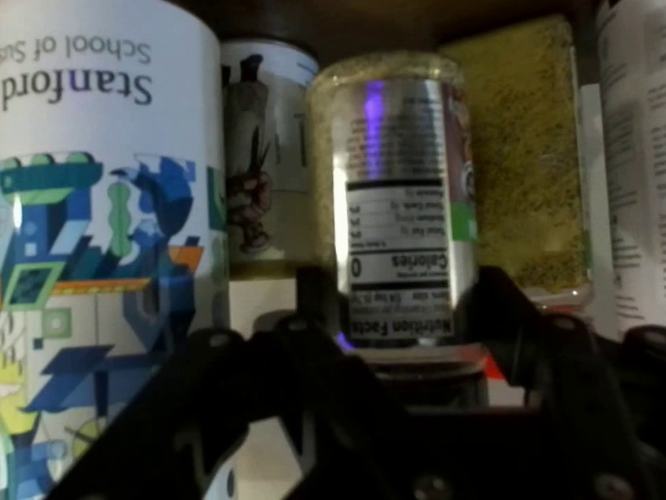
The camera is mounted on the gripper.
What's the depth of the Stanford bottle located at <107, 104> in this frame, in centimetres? Roughly 14.0 centimetres
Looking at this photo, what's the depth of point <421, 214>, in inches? Roughly 5.7 inches
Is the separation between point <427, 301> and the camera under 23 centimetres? Yes
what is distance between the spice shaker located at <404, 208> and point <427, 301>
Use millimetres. Roughly 27 millimetres
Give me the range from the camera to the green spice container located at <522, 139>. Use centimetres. Roughly 20.5 centimetres
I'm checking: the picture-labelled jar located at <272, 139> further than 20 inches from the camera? No
